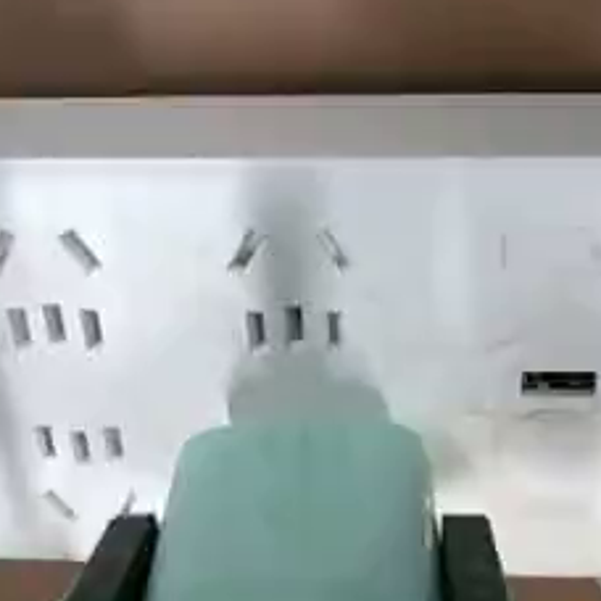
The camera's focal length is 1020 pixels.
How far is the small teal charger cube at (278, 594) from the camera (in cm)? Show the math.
Real span ~ 3.7 cm
Endpoints: (147, 597), (436, 591)
Span in the image = sqrt((436 - 147)**2 + (597 - 591)**2) = 289 px
Depth = focal length * real span / span in the image = 1020 * 3.7 / 289 = 13.1 cm
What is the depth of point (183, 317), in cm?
16.9
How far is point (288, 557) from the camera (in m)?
0.134
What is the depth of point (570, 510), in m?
0.182
